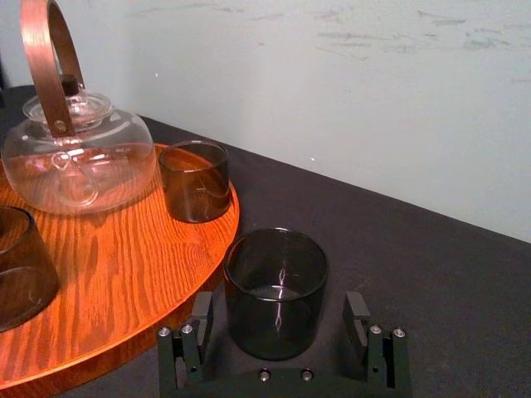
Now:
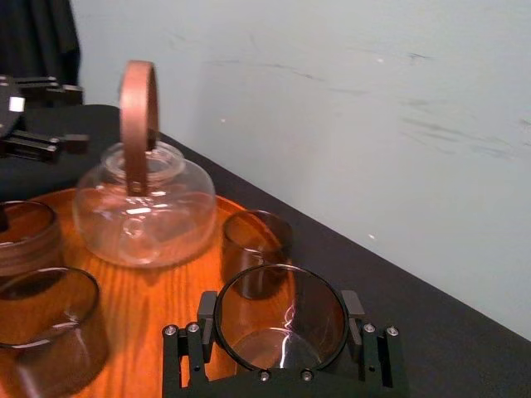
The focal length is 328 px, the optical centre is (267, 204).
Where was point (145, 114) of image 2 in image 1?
[51, 48]
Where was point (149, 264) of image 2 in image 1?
[93, 208]
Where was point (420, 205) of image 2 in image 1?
[348, 116]
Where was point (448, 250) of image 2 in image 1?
[379, 155]
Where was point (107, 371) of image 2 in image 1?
[59, 298]
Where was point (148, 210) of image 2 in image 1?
[81, 151]
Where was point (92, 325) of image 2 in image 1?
[30, 249]
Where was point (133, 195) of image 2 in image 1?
[60, 136]
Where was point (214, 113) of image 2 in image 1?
[146, 69]
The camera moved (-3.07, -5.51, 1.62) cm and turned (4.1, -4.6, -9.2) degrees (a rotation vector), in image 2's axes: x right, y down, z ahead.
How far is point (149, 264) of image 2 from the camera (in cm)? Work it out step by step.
In image 1: (93, 208)
Lens distortion: small
Corrected for the turn = (93, 208) rotated by (-4.1, 4.6, 9.2) degrees = (125, 206)
Shift in y = 206 - 264 = -58 px
Pixels from centre = 206 - 204 = 2 px
Depth = (focal length * move down - pixels from centre * move ahead) / shift = (328 * (-5.51) - 2 * 1.62) / (-58) = (-1807.28 - 3.24) / (-58) = -1810.52 / (-58) = 31.2 cm
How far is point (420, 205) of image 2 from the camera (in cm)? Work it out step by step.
In image 1: (348, 116)
Lens distortion: small
Corrected for the turn = (348, 116) rotated by (-4.1, 4.6, 9.2) degrees = (386, 155)
Shift in y = 155 - 205 = -50 px
Pixels from centre = 155 - 204 = -49 px
Depth = (focal length * move down - pixels from centre * move ahead) / shift = (328 * (-5.51) - (-49) * 1.62) / (-50) = (-1807.28 - (-79.38)) / (-50) = -1727.9 / (-50) = 34.6 cm
